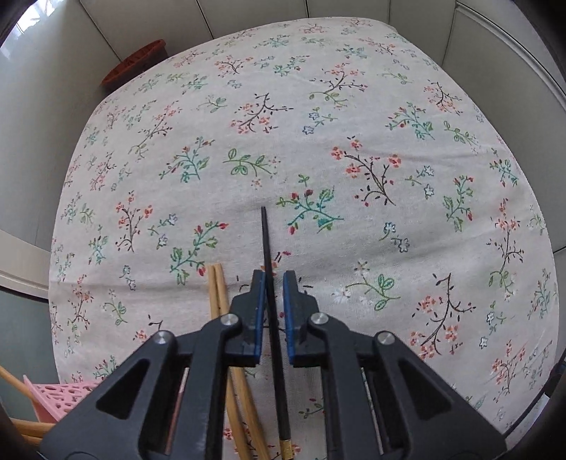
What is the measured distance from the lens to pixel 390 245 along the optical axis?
0.12 m

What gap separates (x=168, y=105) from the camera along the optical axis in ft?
0.69

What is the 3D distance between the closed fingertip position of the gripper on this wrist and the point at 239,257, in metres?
0.03

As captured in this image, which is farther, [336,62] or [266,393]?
[336,62]

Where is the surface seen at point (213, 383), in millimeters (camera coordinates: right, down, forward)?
(-16, 44, 46)

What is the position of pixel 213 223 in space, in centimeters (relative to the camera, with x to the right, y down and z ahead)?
(-4.1, 0.0, 14.7)

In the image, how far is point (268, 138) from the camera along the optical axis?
0.537ft

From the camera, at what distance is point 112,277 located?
0.15 metres

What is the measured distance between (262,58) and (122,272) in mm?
276

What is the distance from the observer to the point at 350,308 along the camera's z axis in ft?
0.37

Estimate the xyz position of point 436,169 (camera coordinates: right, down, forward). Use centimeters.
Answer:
(12.5, -4.1, 12.9)

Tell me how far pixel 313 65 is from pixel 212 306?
9.73 inches

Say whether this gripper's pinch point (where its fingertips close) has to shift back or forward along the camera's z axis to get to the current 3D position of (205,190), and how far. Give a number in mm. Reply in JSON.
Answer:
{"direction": "forward", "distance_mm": 27}

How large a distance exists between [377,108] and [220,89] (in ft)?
0.53

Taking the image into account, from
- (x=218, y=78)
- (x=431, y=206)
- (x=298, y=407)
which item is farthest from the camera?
(x=218, y=78)

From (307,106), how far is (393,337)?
179 millimetres

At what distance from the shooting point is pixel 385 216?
12.7 centimetres

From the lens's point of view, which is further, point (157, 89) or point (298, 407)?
point (157, 89)

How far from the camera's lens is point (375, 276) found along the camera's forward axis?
0.12 metres

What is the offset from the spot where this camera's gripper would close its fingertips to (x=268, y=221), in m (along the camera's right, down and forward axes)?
(-0.003, -0.036, 0.010)

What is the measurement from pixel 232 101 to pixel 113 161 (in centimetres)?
15.7

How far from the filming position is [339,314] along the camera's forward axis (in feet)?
0.37

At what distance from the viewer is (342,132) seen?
154 mm

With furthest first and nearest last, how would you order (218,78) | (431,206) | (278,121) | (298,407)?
(218,78) → (278,121) → (431,206) → (298,407)

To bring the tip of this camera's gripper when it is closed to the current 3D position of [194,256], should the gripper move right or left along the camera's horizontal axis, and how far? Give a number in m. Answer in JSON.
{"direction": "left", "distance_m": 0.054}

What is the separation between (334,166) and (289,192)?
0.04 metres

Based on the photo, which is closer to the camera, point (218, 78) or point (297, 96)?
point (297, 96)
